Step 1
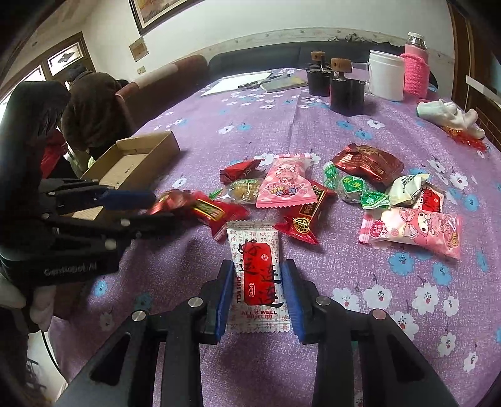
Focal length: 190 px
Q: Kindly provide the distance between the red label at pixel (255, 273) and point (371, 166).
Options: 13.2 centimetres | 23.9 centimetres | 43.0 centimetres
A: 13.2 centimetres
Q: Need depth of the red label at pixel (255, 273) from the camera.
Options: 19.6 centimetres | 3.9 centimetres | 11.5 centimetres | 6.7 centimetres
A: 11.5 centimetres
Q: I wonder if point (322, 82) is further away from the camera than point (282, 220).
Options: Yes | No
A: Yes
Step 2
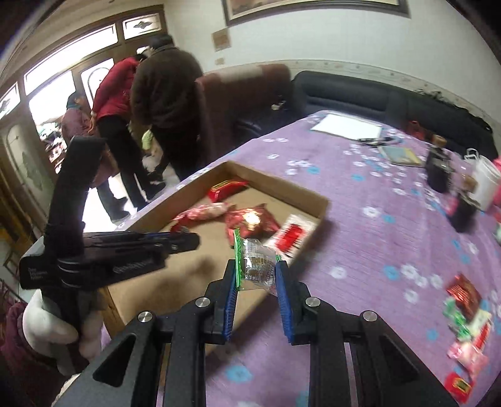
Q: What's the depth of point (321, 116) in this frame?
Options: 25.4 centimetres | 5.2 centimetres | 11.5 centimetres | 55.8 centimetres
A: 55.8 centimetres
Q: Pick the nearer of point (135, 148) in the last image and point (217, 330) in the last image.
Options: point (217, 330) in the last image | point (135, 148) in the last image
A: point (217, 330) in the last image
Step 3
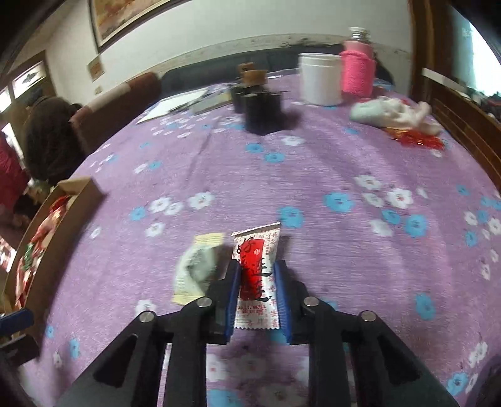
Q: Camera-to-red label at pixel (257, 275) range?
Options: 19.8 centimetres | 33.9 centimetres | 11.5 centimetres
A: 11.5 centimetres
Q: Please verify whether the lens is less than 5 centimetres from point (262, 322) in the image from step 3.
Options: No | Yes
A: No
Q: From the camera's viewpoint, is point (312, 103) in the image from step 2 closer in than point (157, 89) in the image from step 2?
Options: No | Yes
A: No
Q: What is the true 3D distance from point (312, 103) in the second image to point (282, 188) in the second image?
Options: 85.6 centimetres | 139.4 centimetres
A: 139.4 centimetres
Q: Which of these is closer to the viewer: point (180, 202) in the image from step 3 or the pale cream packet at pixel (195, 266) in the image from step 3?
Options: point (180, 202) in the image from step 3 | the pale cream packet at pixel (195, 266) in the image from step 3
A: the pale cream packet at pixel (195, 266) in the image from step 3
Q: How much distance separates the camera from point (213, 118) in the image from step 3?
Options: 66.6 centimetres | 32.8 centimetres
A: 32.8 centimetres
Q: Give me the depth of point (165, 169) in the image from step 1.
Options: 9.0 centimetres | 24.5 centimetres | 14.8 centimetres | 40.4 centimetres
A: 24.5 centimetres
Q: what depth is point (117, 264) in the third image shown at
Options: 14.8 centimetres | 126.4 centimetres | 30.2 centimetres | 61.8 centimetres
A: 14.8 centimetres
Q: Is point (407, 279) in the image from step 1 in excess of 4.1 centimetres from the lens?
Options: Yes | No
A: Yes
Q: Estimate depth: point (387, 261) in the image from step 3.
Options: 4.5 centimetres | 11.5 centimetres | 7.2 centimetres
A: 11.5 centimetres
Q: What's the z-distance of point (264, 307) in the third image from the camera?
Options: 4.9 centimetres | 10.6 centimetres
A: 10.6 centimetres
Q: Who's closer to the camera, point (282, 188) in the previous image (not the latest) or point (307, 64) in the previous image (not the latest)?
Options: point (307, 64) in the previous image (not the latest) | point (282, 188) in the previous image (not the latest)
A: point (282, 188) in the previous image (not the latest)
